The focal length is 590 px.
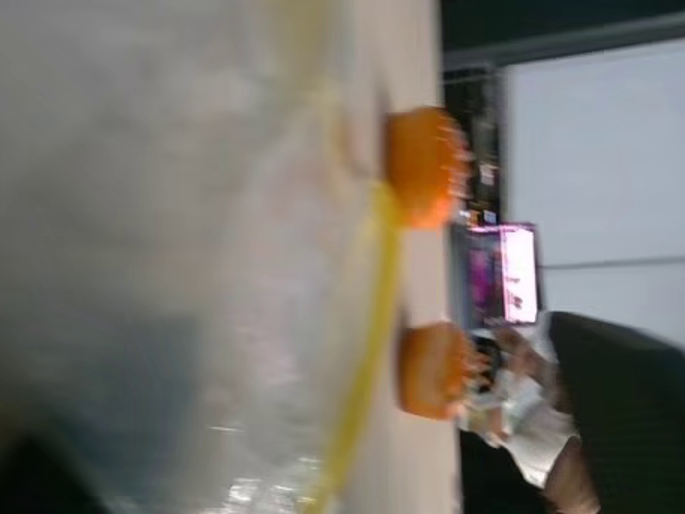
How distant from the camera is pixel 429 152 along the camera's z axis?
0.334 m

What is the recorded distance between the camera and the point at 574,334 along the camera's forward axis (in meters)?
0.093

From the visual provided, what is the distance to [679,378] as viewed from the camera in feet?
0.234

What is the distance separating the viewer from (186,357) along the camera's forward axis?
0.310 feet

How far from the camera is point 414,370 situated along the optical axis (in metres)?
0.344

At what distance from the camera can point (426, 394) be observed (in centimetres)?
34.0
